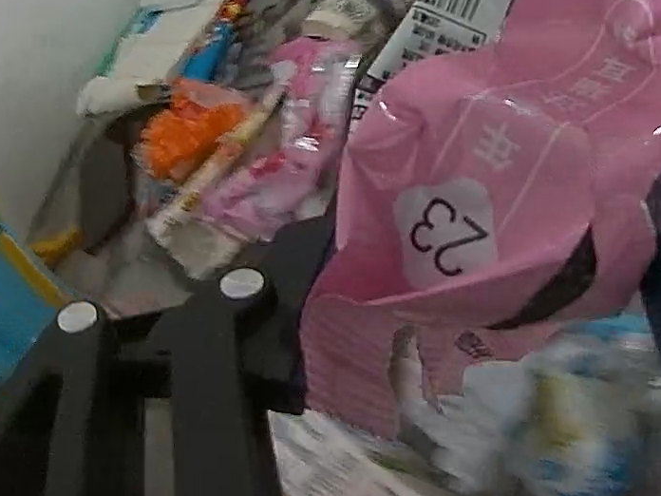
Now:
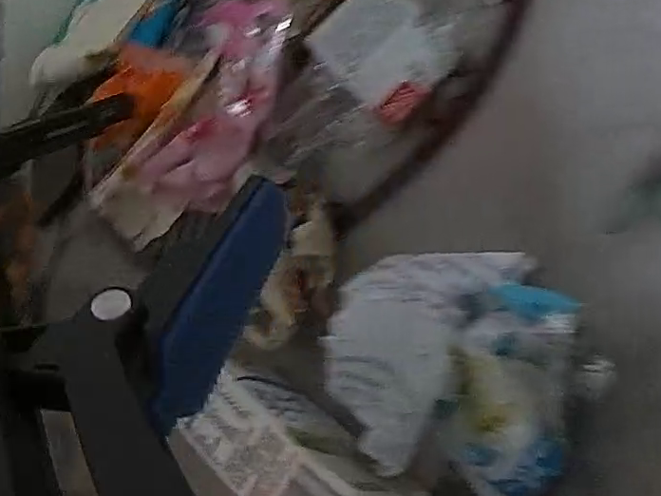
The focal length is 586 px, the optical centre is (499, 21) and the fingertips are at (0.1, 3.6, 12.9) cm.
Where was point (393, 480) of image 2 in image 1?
out of view
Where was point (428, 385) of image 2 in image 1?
[508, 404]
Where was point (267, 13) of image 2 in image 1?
[334, 53]
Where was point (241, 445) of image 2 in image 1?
[316, 466]
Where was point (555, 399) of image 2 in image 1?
[627, 415]
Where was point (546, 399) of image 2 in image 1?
[618, 416]
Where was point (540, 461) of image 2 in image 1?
[611, 475]
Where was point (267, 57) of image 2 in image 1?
[334, 95]
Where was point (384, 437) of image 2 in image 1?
[463, 455]
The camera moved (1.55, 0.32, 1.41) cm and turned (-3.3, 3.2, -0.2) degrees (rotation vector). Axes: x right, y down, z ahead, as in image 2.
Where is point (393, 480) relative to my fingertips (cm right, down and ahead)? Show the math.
Same point in image 1: out of view, so can't triangulate
Estimated depth ≈ 16.5 cm
Right of the camera ≈ -3.9 cm
Down from the camera ≈ 17.1 cm
From the fingertips = (right, down, depth) - fingertips = (-3.9, 17.1, 16.5) - (0.1, 3.6, 12.9) = (-4.0, 13.5, 3.6) cm
Is that point where the fingertips would close? no
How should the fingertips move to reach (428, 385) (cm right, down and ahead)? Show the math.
Same point in image 1: (508, 404)
Lens distortion: too large to triangulate
Estimated depth ≈ 16.1 cm
Right of the camera ≈ -2.3 cm
Down from the camera ≈ 11.7 cm
From the fingertips = (right, down, depth) - fingertips = (-2.3, 11.7, 16.1) - (0.1, 3.6, 12.9) = (-2.4, 8.1, 3.2) cm
Is that point where the fingertips would close? no
